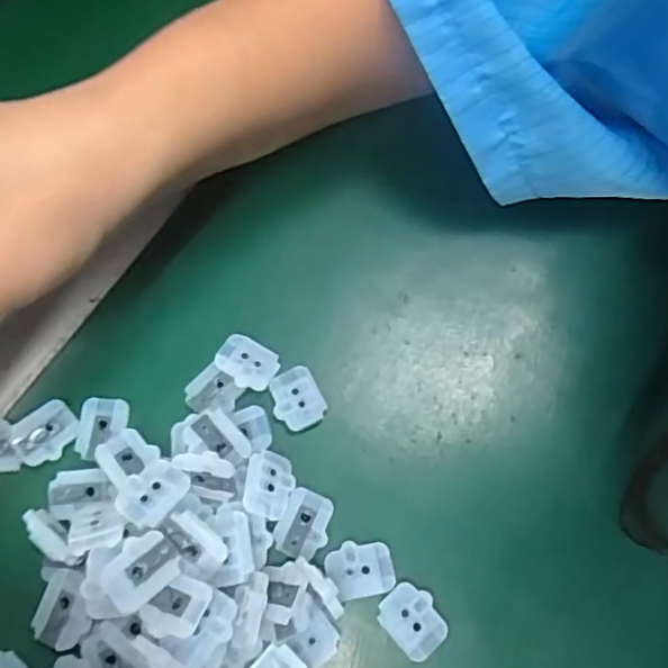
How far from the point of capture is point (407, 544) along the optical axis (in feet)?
0.699

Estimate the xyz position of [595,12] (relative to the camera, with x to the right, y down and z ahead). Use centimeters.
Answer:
(8.4, -10.3, 20.5)

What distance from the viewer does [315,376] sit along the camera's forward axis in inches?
8.95

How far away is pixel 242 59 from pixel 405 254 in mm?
96

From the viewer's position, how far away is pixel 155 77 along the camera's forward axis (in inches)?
7.13

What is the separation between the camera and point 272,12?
194 millimetres

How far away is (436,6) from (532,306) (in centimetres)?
10.9

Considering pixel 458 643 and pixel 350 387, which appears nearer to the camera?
pixel 458 643

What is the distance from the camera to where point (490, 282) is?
244mm

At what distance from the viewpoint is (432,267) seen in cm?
24.8

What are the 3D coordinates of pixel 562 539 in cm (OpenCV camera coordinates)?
(7.7, 6.9, 21.3)

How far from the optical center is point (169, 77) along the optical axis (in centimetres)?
18.2

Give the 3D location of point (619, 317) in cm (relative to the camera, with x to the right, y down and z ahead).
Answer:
(10.8, -0.6, 24.0)

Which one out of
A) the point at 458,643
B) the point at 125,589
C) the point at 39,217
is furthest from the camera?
the point at 458,643

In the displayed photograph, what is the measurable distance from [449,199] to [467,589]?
14.6cm

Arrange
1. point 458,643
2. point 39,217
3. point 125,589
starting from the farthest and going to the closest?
point 458,643 > point 125,589 > point 39,217

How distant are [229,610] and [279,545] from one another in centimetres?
2.5

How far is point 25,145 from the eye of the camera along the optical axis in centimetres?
15.8

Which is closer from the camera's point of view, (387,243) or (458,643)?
(458,643)

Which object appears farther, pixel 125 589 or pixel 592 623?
pixel 592 623

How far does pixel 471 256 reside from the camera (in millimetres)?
249

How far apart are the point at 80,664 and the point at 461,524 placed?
0.418 feet

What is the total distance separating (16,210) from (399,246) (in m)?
0.140
